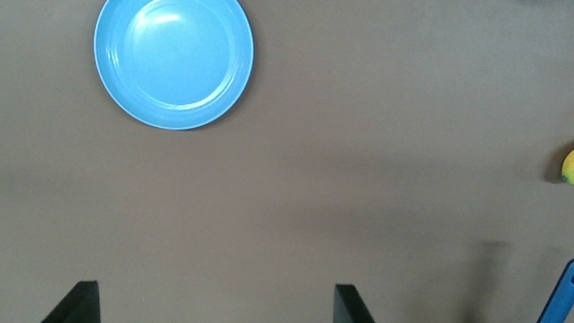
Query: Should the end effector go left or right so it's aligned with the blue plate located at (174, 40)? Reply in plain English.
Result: The blue plate is positioned to the gripper's left.
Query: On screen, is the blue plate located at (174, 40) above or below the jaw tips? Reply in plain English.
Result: In the picture, the blue plate located at (174, 40) is above the jaw tips.
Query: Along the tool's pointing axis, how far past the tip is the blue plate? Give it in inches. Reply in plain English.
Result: The along-axis distance from the fingertips to the blue plate works out to 15 inches.
